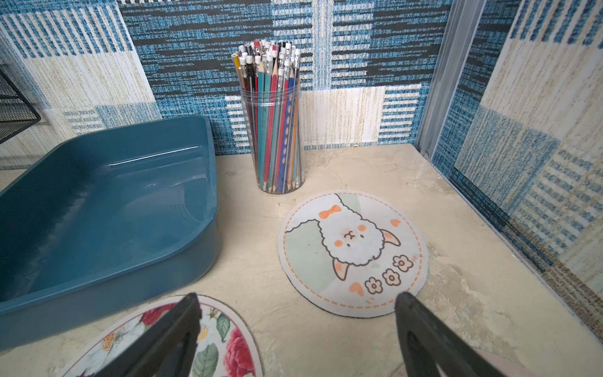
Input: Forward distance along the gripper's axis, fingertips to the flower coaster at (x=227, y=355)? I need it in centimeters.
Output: 4.0 cm
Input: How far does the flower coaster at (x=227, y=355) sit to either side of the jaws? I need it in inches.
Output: left 2.4 in
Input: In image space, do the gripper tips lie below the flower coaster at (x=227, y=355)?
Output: no
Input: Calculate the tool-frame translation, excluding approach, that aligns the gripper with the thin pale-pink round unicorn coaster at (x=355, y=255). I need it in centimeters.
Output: right 6.6 cm, then down 9.1 cm
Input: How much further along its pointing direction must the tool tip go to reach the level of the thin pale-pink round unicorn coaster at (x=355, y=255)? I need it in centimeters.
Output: 12.8 cm
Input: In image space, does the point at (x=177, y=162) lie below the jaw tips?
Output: no
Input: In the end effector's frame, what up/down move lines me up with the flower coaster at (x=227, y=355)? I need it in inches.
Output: down 4.5 in
